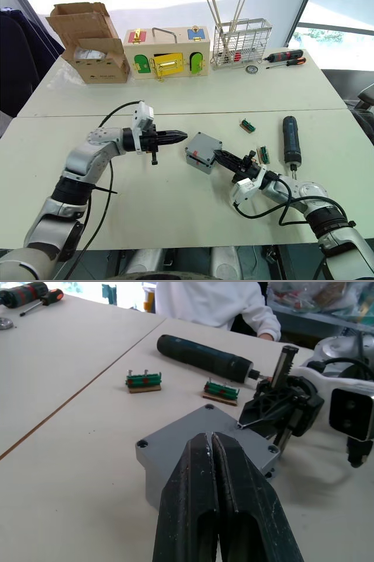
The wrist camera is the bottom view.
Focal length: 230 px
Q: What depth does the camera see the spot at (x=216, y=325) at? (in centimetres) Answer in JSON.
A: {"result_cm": 96.2}
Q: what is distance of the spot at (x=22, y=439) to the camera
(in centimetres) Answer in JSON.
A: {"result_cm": 21.3}
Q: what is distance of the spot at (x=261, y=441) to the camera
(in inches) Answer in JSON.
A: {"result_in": 6.4}
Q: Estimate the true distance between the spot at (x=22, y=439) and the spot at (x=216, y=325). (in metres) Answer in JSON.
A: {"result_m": 0.901}
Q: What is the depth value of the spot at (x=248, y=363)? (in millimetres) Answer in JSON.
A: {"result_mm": 357}
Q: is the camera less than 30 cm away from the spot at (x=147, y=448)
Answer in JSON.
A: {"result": true}
